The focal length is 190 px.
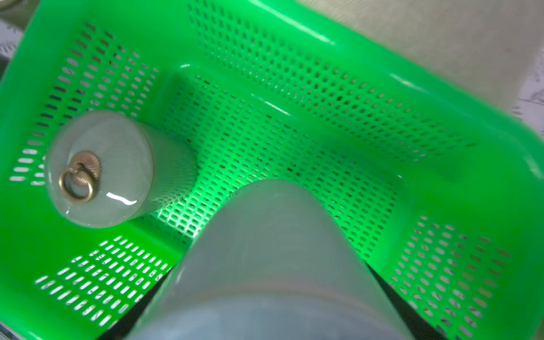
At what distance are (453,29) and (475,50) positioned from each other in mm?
20

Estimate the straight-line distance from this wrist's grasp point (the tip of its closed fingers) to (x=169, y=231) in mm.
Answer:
174

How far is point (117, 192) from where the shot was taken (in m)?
0.134

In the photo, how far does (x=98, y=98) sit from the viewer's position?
17.3 cm

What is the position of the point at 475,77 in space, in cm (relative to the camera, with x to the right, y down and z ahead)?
(13.4, -5.4, 12.3)

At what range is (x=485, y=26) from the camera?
0.115 m

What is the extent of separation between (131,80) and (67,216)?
0.128 m

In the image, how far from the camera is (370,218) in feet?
0.709

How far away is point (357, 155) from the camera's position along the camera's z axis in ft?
0.708

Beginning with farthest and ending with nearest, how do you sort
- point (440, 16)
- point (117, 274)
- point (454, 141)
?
point (117, 274) → point (454, 141) → point (440, 16)

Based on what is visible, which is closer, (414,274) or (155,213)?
(414,274)

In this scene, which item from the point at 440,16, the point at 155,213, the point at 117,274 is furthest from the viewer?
the point at 155,213

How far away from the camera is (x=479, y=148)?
13.4 centimetres

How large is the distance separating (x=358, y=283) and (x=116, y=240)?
0.784ft

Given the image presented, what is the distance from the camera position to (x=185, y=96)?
0.736 ft

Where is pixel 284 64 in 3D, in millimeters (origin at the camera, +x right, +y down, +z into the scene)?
(12, -79, 158)

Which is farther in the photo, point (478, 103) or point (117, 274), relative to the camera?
point (117, 274)

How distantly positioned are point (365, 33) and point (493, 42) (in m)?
0.077

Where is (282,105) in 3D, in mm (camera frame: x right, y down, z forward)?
(14, -63, 211)

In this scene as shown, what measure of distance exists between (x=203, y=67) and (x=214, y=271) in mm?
223

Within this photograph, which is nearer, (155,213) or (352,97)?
(352,97)

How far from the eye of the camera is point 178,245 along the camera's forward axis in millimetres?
221

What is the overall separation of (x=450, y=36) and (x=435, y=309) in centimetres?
18.7

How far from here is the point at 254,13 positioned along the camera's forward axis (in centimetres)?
13.1

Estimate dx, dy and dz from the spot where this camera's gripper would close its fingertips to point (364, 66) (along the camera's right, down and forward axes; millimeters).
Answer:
(62, -113, 31)

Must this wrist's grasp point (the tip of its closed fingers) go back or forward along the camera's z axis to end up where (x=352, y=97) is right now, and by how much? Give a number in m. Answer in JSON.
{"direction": "forward", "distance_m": 0.057}

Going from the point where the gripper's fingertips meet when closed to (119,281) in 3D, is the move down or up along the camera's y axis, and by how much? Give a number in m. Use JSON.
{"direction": "down", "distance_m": 0.045}
